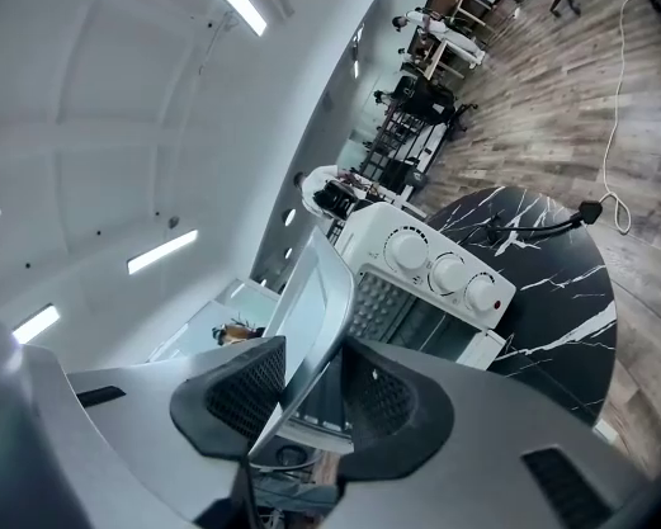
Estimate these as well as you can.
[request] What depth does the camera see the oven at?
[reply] 21.4 cm
